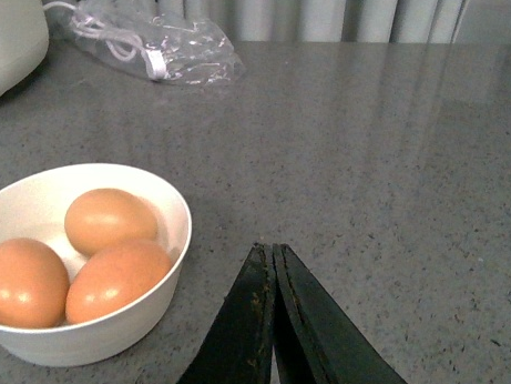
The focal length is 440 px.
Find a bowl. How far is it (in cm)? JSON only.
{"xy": [30, 208], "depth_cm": 25.6}
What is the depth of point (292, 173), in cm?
35.4
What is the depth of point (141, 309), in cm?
19.1
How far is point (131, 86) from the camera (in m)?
0.492
